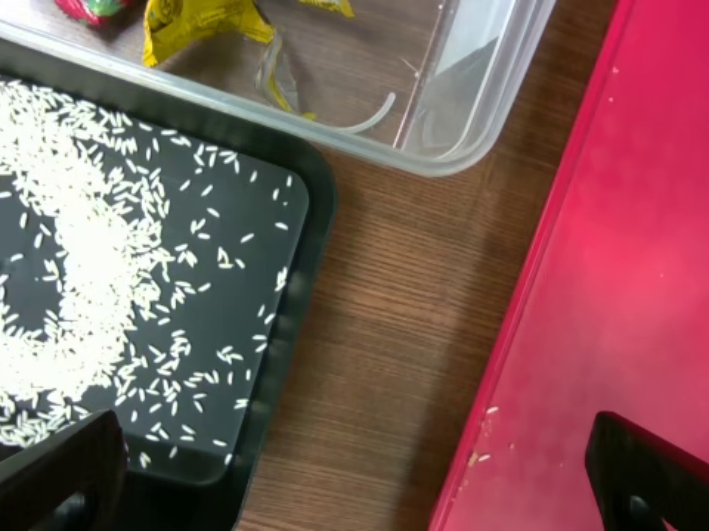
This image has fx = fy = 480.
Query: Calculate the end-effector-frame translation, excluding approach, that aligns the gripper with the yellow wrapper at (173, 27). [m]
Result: Just 0.069 m left and 0.075 m up.
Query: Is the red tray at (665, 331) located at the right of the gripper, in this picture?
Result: Yes
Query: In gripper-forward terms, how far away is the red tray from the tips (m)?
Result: 0.150 m forward.
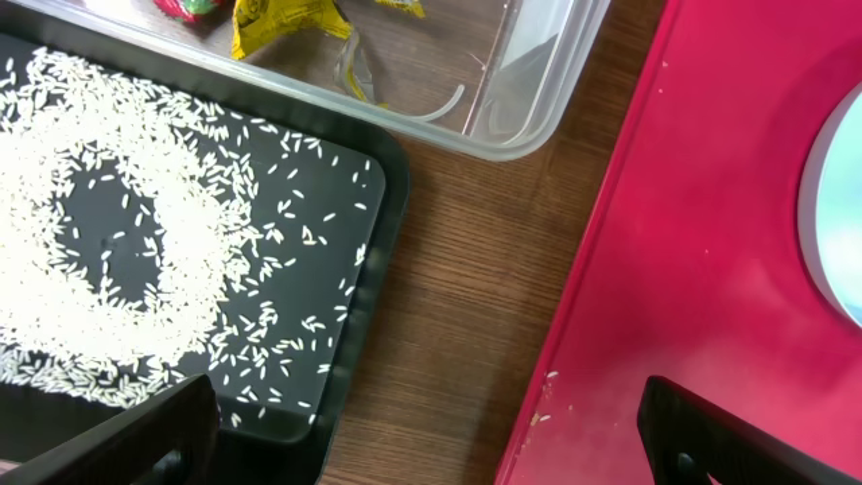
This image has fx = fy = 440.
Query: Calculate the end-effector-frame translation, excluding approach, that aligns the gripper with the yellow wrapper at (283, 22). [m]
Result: Just 0.063 m left and 0.076 m up.
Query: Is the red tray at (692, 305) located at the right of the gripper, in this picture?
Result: Yes
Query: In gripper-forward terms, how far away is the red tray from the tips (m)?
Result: 0.148 m forward.
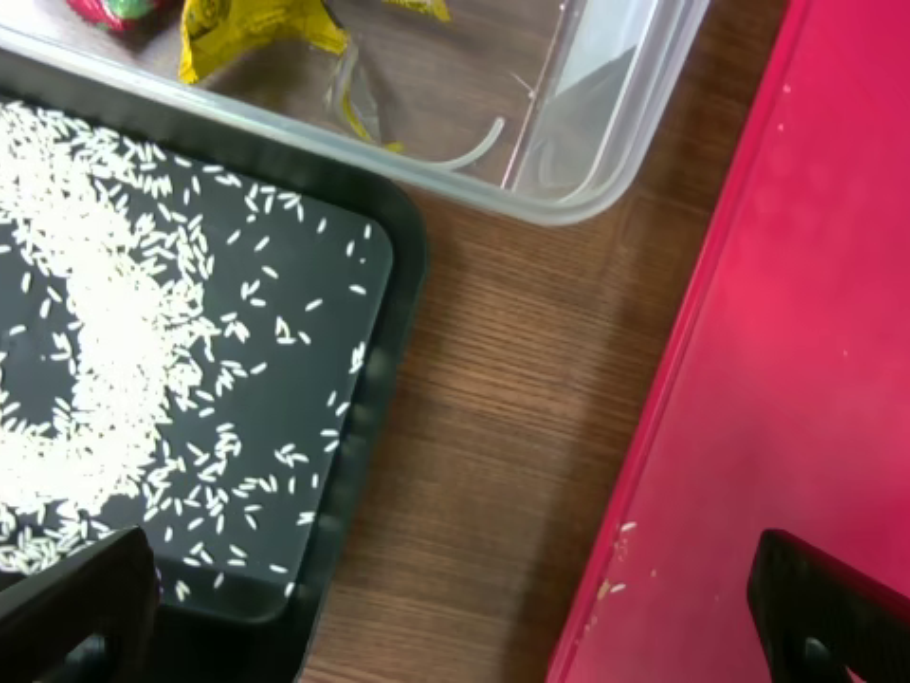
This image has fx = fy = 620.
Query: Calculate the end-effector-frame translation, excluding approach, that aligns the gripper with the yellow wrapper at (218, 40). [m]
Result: Just 0.069 m left and 0.073 m up.
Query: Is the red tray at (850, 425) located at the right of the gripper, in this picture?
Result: Yes
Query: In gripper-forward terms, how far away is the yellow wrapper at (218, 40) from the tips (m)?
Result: 0.128 m forward.
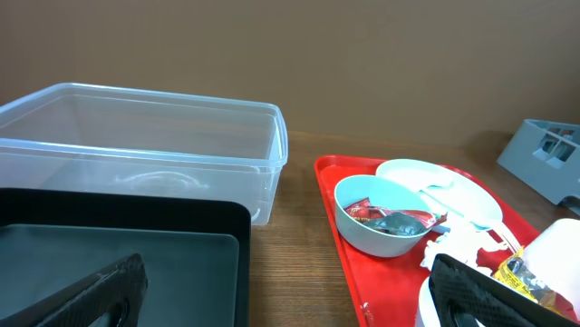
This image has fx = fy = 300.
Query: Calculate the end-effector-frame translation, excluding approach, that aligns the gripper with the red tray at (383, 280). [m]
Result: Just 0.100 m right and 0.175 m down.
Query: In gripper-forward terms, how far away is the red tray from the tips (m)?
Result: 0.156 m forward.
